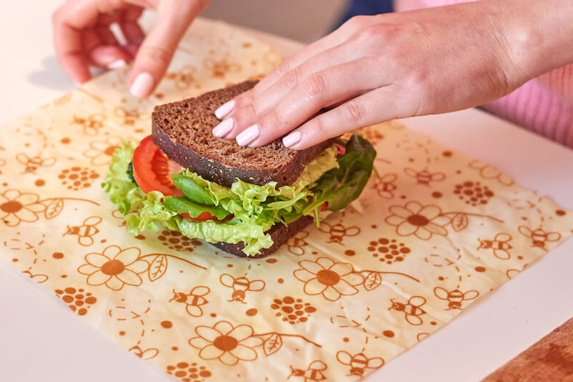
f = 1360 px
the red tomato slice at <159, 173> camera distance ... 74.8 centimetres
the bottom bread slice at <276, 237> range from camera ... 72.4 centimetres
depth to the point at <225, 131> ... 74.9 centimetres
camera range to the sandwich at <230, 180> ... 72.3 centimetres
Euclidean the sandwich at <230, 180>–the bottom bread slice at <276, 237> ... 3.9 centimetres
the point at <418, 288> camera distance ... 71.0 centimetres
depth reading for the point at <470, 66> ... 72.1 centimetres
